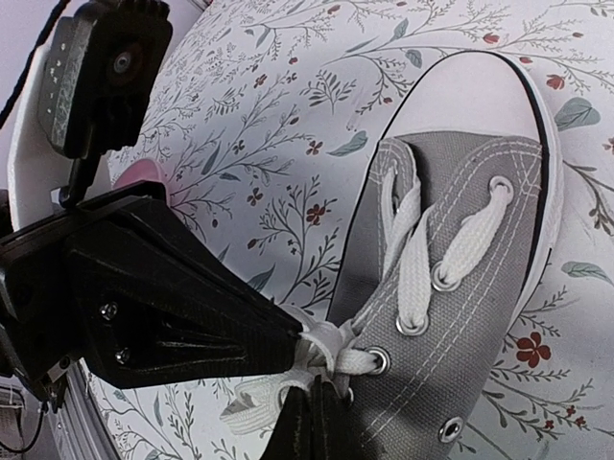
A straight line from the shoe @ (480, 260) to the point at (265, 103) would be 9.3 inches long.
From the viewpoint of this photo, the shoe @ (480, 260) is 3.4 inches away.
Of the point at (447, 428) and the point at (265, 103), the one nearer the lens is the point at (447, 428).
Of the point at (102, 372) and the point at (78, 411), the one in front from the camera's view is the point at (102, 372).
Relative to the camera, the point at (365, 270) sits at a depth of 4.8 inches.
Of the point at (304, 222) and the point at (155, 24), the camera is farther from the point at (304, 222).
